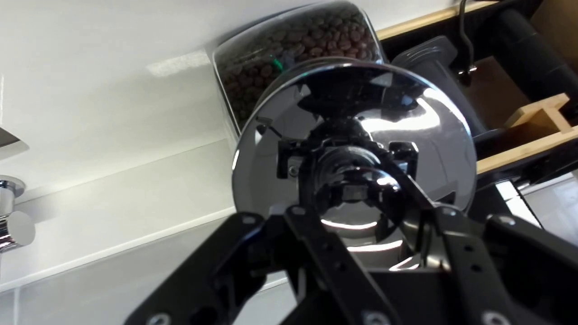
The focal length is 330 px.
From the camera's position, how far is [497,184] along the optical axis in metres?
0.320

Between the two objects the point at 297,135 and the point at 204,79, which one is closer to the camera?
the point at 297,135

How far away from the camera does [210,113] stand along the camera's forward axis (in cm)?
39.6

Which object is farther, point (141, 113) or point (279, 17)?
point (141, 113)

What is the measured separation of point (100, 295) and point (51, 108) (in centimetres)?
22.5

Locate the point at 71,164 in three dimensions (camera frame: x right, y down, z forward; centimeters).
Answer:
(-26.4, 0.1, 39.8)

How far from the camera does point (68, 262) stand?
15.72 inches

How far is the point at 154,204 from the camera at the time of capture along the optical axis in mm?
421

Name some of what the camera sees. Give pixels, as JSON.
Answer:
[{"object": "silver lid", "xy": [350, 106]}]

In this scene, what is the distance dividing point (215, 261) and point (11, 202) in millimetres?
425

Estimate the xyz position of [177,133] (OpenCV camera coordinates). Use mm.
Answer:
(-140, -37, 410)

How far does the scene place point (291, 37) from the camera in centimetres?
25.8

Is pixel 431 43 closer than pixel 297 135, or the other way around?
pixel 297 135

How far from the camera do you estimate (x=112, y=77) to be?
31.3 centimetres

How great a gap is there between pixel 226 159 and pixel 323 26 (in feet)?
0.770

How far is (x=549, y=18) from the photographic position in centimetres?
41.3

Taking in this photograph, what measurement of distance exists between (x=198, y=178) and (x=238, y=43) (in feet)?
0.700

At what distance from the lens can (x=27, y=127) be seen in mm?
333
